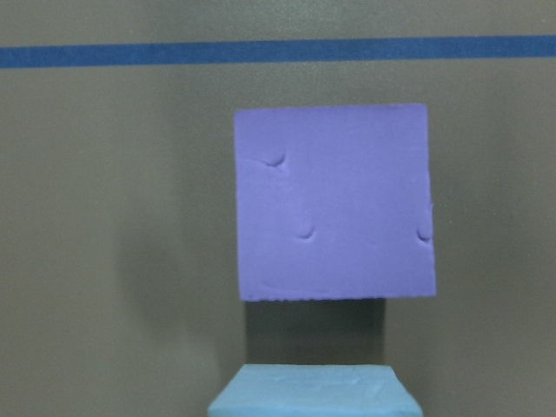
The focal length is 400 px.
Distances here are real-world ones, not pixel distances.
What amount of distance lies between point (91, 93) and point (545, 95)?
21.0 cm

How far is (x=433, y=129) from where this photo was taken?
18.4 centimetres

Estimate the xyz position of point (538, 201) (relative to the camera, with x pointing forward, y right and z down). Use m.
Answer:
(0.183, 0.119, -0.003)

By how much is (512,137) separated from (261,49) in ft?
0.40

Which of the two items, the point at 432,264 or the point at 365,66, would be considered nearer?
the point at 432,264

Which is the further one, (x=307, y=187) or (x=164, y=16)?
(x=164, y=16)

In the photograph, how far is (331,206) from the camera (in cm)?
12.4

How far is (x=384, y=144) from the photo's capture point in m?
0.12

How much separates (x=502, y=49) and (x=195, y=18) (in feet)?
0.47

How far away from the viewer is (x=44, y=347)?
0.19 m

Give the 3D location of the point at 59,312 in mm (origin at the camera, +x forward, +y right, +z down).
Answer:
(187, -102, 49)

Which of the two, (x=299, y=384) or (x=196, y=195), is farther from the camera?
(x=196, y=195)

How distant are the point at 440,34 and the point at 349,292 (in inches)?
5.27

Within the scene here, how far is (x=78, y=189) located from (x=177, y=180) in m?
0.05

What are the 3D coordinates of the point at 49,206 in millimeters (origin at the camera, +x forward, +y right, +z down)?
(188, -107, 0)

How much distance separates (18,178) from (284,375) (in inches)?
5.95

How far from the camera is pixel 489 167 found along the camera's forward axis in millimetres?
184

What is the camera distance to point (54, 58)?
0.19m

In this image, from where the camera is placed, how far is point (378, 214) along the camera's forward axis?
123mm

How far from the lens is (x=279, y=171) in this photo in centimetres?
12.5

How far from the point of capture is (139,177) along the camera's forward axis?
187 mm
